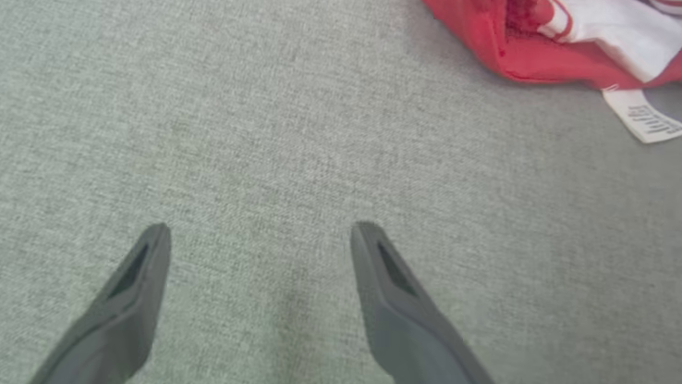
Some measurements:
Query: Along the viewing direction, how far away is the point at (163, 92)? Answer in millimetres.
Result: Approximately 157 millimetres.
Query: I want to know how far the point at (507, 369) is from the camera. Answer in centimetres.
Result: I'd estimate 14.7 centimetres.
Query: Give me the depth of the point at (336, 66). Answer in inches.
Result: 7.4 inches from the camera.
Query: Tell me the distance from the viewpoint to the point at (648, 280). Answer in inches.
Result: Maybe 7.2 inches.
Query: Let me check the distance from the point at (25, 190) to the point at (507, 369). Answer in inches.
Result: About 6.4 inches, straight-line.
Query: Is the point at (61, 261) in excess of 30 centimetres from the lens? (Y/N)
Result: N
